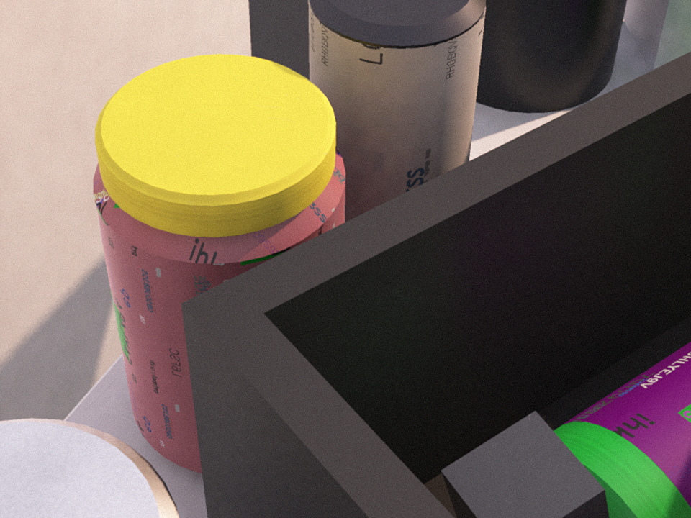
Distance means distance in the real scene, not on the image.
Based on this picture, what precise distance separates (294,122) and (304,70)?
1379 mm

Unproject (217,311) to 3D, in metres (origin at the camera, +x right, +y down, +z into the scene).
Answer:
(-0.030, 0.012, 0.284)

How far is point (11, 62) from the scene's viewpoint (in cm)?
69.8

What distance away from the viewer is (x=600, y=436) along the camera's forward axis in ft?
1.07

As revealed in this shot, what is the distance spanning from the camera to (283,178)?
1.034 feet

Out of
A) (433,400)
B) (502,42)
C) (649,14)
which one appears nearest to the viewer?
(433,400)

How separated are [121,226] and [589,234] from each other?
136 mm

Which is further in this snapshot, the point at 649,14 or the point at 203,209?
the point at 649,14

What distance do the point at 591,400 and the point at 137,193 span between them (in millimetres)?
183

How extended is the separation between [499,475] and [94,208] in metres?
0.58

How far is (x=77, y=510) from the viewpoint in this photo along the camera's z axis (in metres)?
0.26

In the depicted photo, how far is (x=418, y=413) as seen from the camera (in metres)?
0.36

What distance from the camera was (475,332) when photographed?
1.156ft

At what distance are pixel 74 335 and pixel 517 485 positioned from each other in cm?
62.2

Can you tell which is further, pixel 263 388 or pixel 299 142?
pixel 299 142

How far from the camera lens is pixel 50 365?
0.85m

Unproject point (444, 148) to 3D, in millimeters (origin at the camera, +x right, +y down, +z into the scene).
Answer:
(31, -34, 377)

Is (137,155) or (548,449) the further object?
(137,155)

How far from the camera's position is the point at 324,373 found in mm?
315

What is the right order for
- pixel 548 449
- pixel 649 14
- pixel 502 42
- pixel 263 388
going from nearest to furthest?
1. pixel 263 388
2. pixel 548 449
3. pixel 502 42
4. pixel 649 14

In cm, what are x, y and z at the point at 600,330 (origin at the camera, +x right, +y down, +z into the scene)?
(8.5, 2.4, 40.4)

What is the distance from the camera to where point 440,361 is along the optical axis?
1.147 ft
